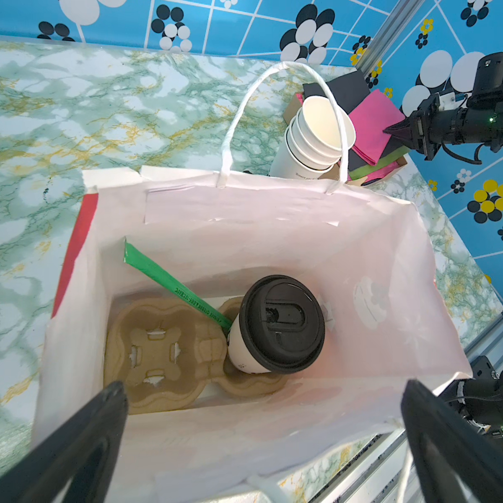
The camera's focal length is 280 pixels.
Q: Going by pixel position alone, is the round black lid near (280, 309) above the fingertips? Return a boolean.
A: True.
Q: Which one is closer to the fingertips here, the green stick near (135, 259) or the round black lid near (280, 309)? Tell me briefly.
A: closer: the green stick
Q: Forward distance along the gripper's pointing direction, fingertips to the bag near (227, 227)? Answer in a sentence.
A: That'd be 12.2 centimeters.
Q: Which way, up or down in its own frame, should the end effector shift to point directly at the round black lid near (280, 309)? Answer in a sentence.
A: Shift down.
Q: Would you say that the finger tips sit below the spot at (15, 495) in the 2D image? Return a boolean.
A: False.
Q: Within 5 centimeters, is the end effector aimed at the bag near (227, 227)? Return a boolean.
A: True
